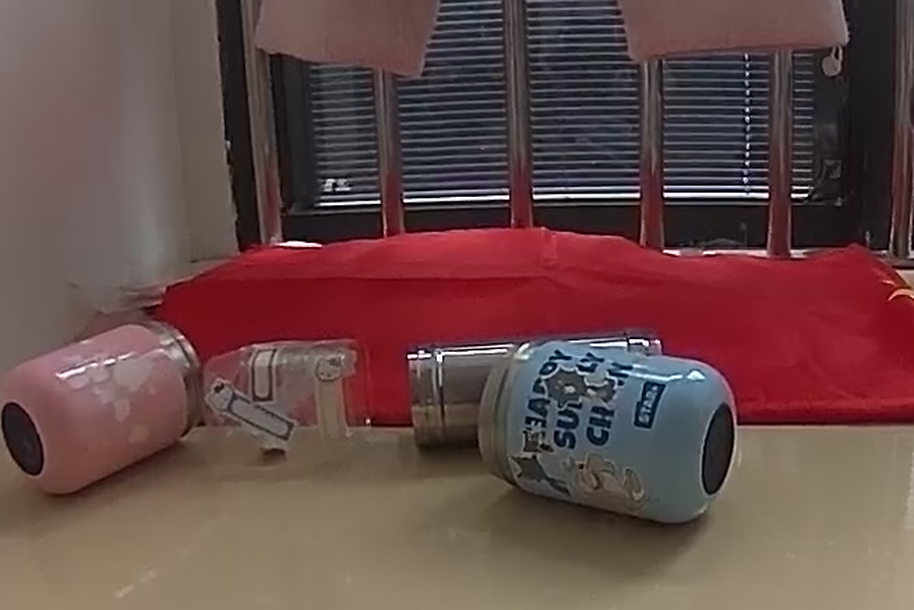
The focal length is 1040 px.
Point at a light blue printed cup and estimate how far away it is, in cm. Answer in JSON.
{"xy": [606, 427], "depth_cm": 50.7}
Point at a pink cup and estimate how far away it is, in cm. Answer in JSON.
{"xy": [96, 405], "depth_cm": 57.9}
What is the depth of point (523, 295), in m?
0.822
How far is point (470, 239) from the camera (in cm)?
98.3
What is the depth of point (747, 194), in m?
1.102
